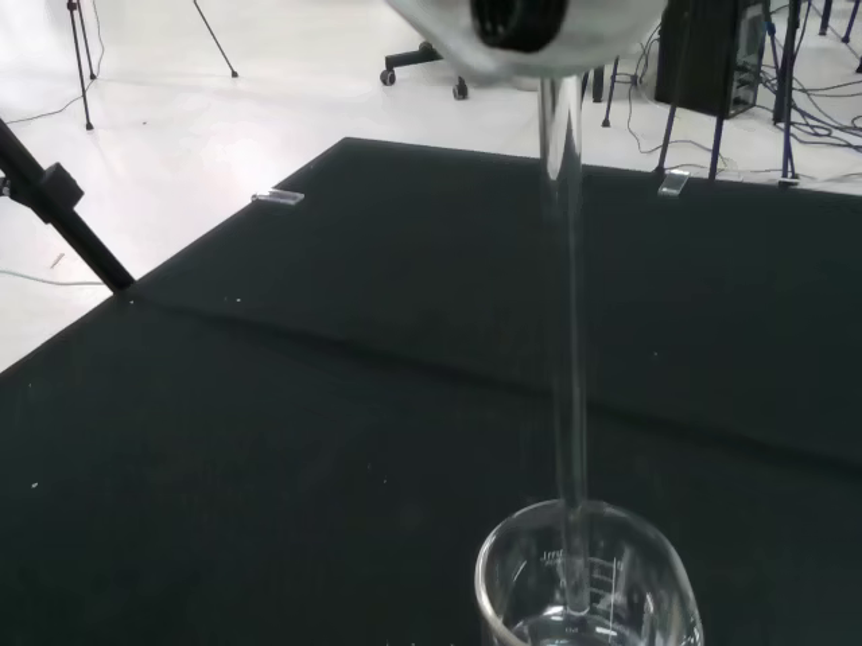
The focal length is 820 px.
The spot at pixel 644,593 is 0.070 metres above the tabletop.
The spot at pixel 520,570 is 0.074 metres above the tabletop.
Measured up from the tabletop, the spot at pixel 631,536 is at 0.091 metres.
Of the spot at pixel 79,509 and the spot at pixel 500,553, the spot at pixel 79,509 is lower.
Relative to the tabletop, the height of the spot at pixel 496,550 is 0.094 metres.
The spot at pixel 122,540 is 0.000 metres above the tabletop.
